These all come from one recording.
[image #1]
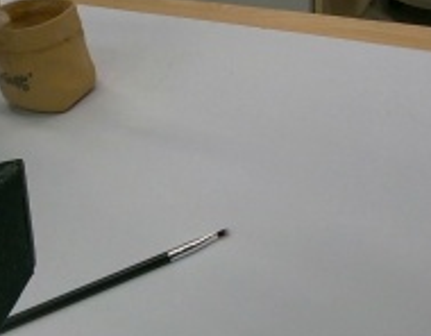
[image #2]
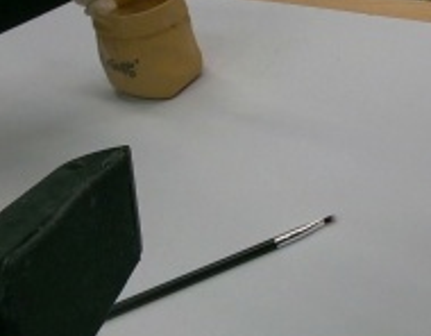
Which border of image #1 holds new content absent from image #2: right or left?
right
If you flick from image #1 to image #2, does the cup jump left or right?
right
